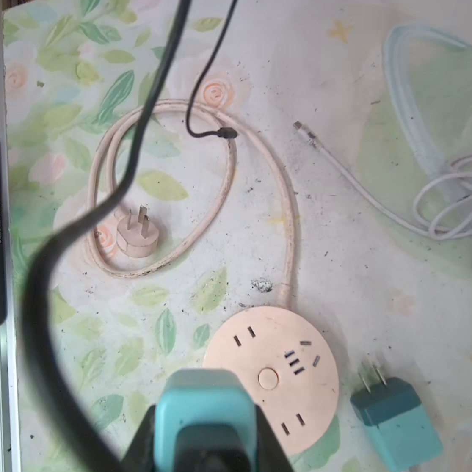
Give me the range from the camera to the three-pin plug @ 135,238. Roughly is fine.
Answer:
10 inches.
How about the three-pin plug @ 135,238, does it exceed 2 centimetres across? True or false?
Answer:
true
